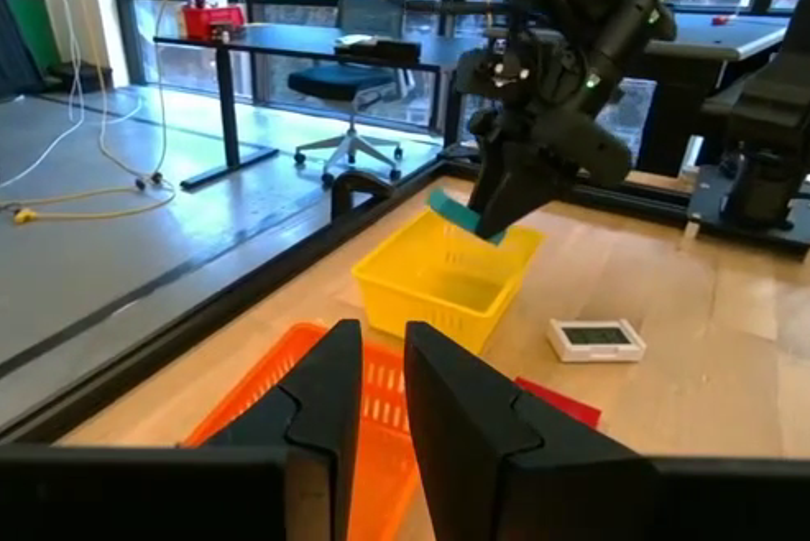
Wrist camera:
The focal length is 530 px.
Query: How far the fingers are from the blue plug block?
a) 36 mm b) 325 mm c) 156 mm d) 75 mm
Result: b
